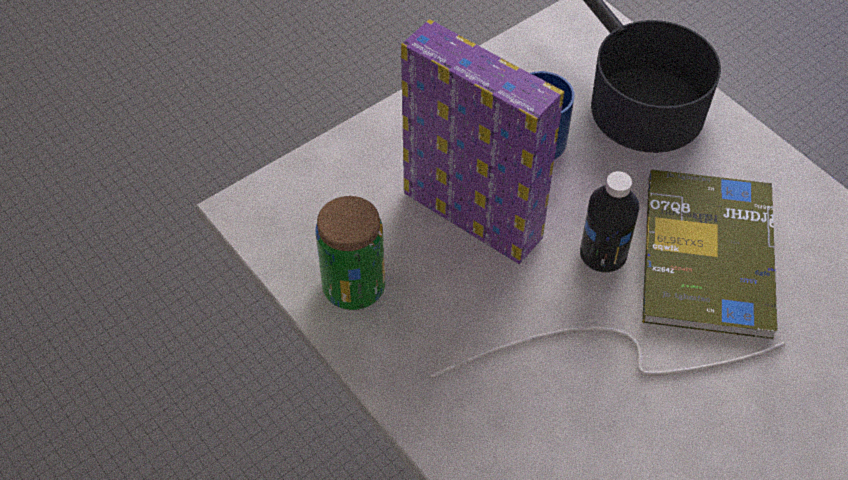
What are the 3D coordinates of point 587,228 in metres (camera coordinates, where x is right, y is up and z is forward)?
(0.207, 0.015, 1.449)

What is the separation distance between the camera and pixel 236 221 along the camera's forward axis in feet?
5.048

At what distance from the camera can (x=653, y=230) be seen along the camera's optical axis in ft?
4.949

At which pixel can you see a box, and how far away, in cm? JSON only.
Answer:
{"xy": [477, 139], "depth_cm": 137.0}

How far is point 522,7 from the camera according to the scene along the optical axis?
2.797 meters

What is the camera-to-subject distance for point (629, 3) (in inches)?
110.48

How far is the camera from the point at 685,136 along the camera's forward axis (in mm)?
1599

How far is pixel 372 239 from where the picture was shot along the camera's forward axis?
135.6cm

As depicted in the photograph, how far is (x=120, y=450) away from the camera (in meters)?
2.095

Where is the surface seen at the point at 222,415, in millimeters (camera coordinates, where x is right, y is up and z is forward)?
(-376, -327, 2138)

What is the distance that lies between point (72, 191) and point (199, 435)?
0.668m

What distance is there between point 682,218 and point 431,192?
33.4 centimetres

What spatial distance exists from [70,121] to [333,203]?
1.396 m

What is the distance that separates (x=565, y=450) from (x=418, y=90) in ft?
1.513

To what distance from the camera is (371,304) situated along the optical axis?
145.2cm

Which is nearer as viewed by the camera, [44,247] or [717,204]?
[717,204]

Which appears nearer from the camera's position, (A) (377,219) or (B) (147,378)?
(A) (377,219)

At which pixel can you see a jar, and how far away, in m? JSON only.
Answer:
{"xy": [351, 252], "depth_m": 1.355}
